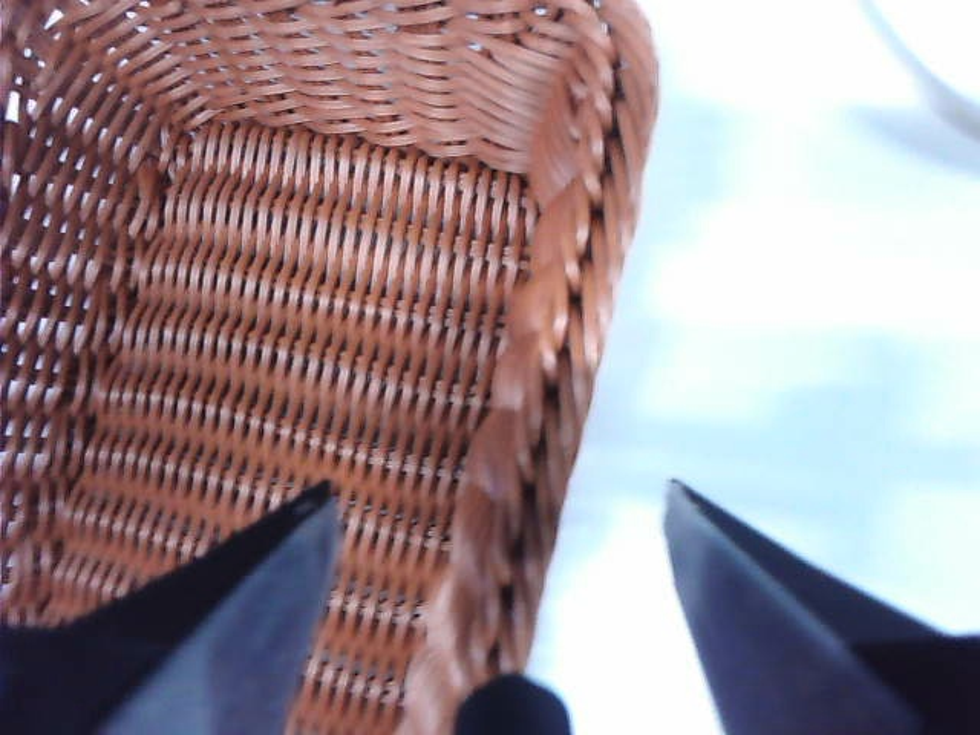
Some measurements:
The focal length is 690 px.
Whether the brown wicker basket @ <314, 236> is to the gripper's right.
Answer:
Nope.
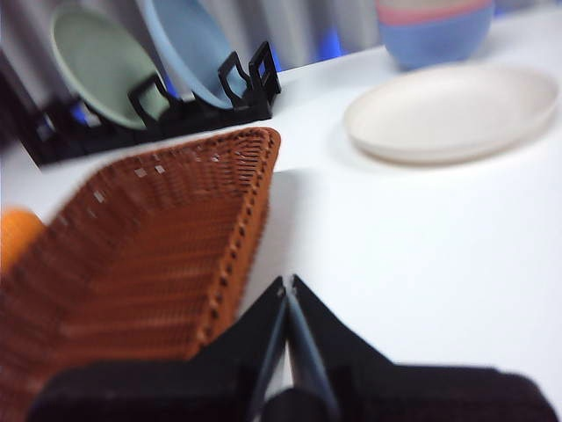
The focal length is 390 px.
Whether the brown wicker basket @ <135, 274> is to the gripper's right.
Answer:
Nope.
